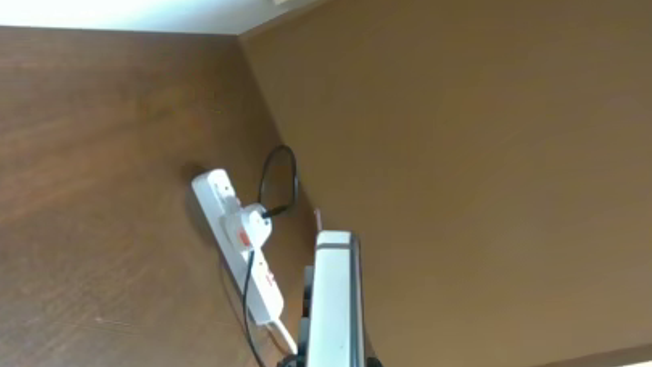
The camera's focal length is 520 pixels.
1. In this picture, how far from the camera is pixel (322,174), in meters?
1.028 meters
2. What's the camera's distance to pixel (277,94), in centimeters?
101.1 centimeters
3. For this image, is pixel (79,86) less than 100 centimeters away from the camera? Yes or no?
yes
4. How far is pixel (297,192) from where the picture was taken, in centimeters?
99.1 centimeters
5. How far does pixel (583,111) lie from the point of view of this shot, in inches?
34.9 inches
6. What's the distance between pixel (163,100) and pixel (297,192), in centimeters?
39.0 centimeters
